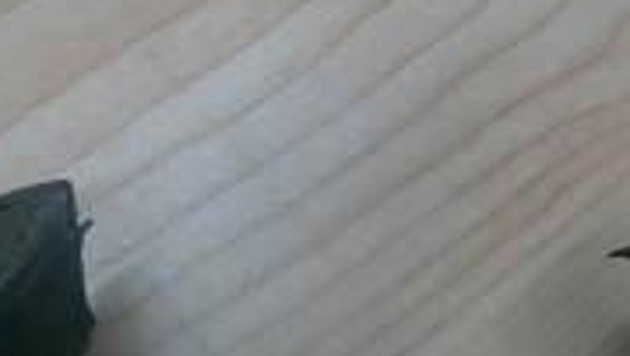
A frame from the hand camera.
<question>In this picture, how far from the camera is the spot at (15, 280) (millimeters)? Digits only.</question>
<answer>75</answer>
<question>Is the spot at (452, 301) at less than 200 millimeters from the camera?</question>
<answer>Yes</answer>
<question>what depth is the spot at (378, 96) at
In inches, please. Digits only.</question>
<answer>4.7</answer>
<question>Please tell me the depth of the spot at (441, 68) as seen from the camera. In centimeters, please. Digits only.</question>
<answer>12.2</answer>
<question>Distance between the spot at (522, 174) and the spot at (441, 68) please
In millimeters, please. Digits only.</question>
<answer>21</answer>
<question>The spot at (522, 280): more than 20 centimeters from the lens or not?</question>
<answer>No</answer>
